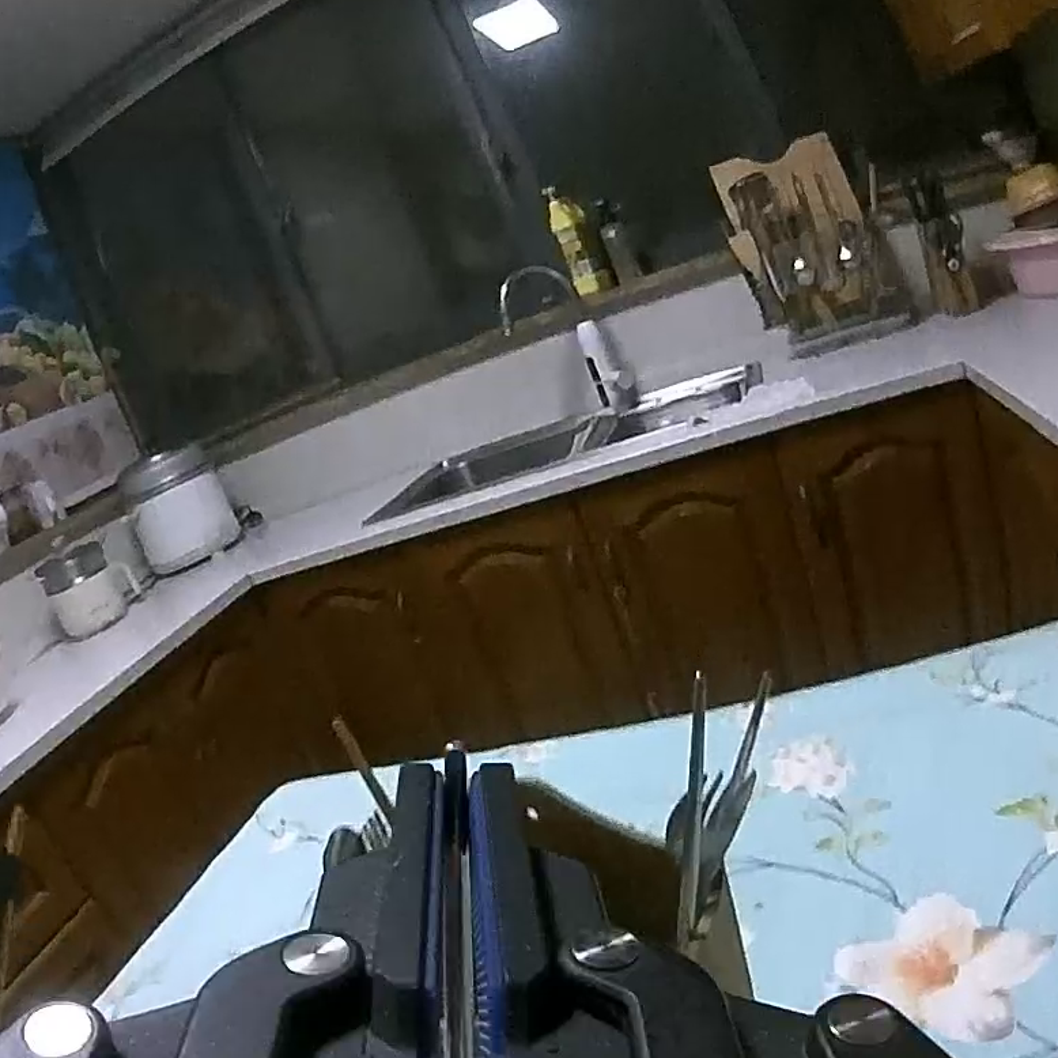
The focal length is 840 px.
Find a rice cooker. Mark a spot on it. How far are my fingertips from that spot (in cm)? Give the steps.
Where the fingertips would meet: pixel (450, 801), depth ≈ 12.9 cm
Rice cooker: pixel (181, 512), depth ≈ 204.0 cm
Forward = object depth − fingertip depth = 204.0 − 12.9 = 191.1 cm
Right of the fingertips ≈ -66.0 cm
Down from the fingertips ≈ -18.2 cm
Total distance = √(forward² + right² + down²) = √(191.1² + (-66.0)² + (-18.2)²) = 203.0 cm
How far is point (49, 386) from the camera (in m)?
2.210
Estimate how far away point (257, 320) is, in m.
2.308
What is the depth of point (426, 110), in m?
1.935
